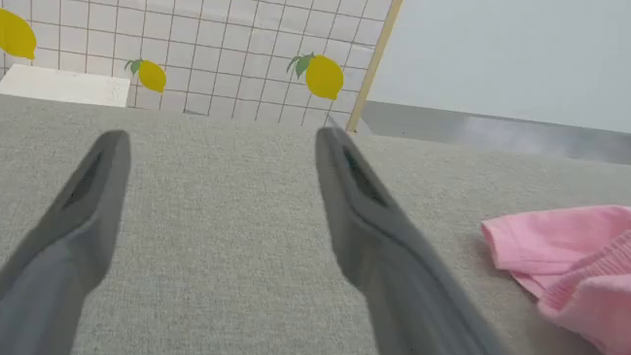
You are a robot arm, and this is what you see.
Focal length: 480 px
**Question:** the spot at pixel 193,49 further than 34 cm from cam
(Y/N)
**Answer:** Y

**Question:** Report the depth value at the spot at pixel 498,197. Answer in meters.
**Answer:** 0.421 m

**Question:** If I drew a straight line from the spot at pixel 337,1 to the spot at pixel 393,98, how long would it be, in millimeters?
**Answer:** 390 mm

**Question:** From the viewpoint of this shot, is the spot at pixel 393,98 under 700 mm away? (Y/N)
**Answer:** N

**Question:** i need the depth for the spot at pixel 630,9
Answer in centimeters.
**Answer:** 120.5 cm

